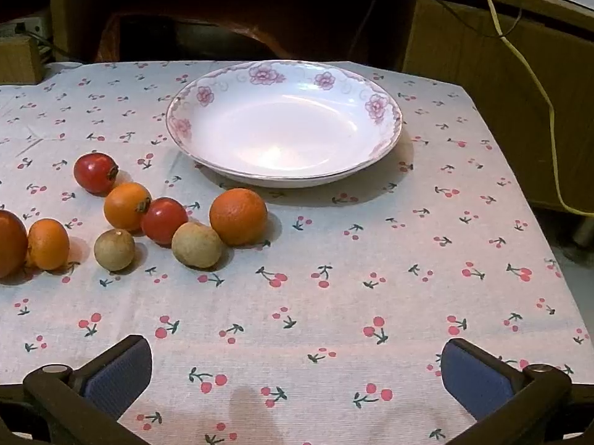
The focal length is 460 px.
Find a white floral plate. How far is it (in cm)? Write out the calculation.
Location: (268, 123)
Edges: (166, 124), (401, 124)
Span in pixels = 401 - 166 = 235 px
Physical span ≈ 17.6 cm
Depth = focal length · physical span / span in pixels = 460 · 17.6 / 235 = 34.5 cm
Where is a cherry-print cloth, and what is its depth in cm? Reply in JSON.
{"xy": [303, 351], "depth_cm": 22.5}
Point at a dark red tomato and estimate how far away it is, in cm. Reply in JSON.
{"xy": [94, 171], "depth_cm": 29.7}
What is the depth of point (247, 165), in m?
0.331
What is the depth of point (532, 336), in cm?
23.1
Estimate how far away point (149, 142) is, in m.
0.360
